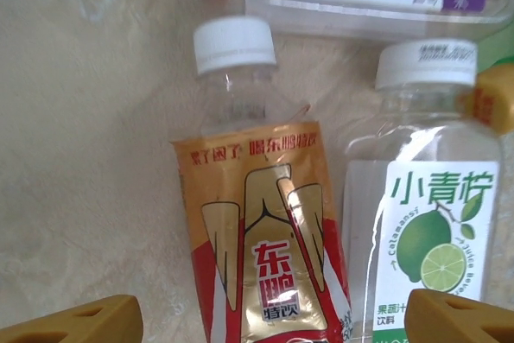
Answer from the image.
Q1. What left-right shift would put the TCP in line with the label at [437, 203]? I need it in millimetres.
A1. 70 to the right

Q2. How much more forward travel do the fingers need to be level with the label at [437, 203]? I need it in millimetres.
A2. 53

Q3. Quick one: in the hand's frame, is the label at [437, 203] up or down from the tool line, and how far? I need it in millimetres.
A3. 3 up

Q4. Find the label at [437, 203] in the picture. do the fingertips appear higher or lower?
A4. lower

